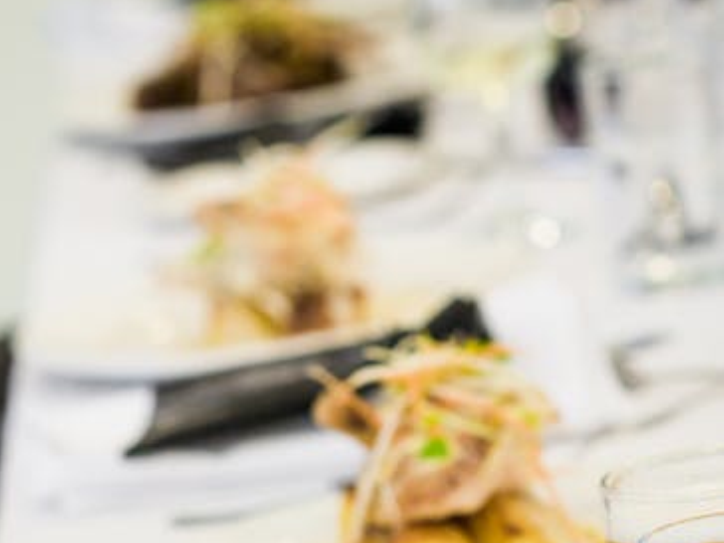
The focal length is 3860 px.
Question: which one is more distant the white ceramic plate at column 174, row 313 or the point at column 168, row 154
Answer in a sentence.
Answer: The point at column 168, row 154 is further.

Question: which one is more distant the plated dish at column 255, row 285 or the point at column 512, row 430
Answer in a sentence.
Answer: The plated dish at column 255, row 285 is further.

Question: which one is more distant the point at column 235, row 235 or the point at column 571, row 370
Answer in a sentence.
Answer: The point at column 235, row 235 is further.

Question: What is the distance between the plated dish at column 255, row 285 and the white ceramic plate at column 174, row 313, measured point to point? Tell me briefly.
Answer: Somewhere around 0.5 feet.

